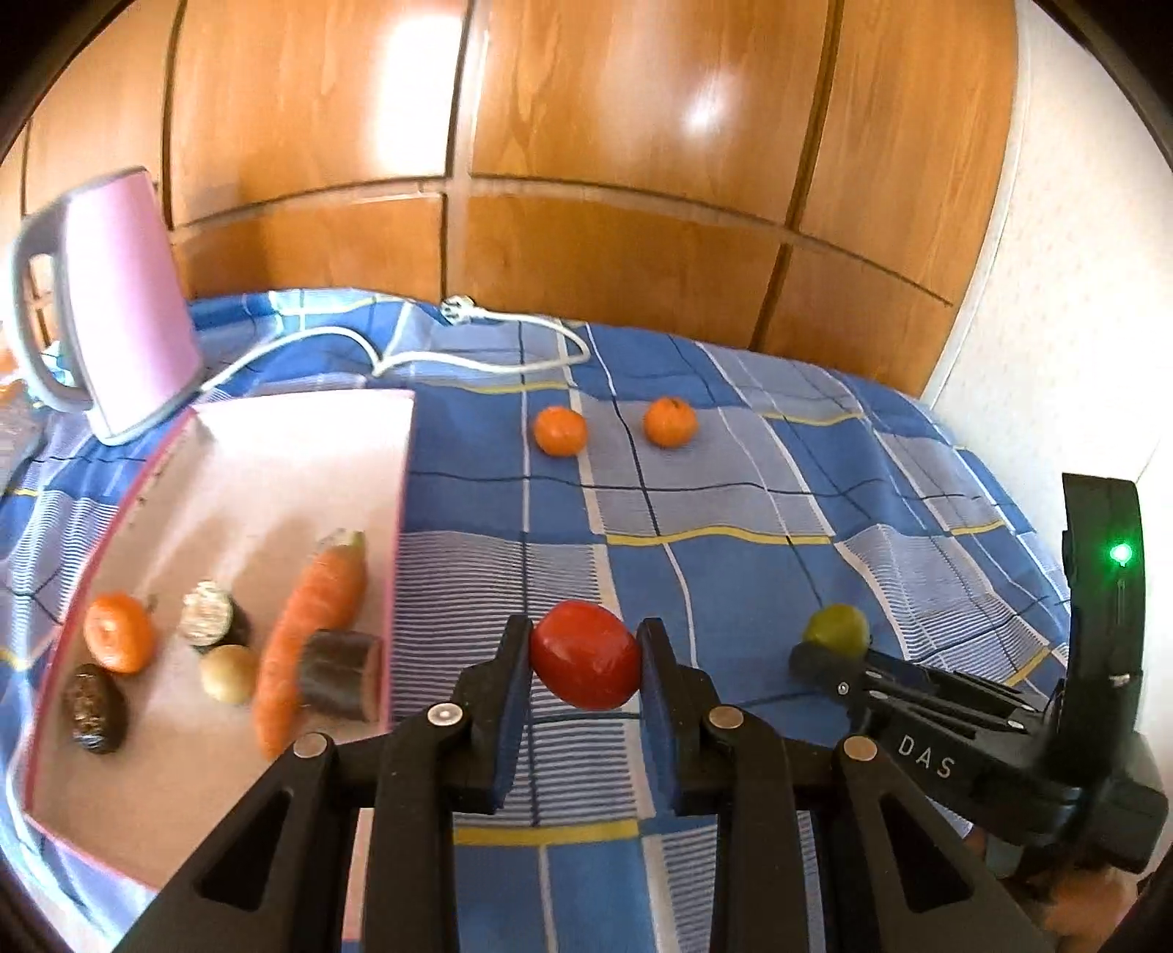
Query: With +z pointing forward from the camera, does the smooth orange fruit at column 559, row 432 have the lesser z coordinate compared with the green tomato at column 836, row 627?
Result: no
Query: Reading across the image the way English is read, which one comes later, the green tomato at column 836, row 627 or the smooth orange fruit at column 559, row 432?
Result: the green tomato
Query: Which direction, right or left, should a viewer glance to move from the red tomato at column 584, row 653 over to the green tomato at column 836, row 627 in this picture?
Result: right
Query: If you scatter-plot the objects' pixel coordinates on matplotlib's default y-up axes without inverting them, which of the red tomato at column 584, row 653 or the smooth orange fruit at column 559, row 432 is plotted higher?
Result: the red tomato
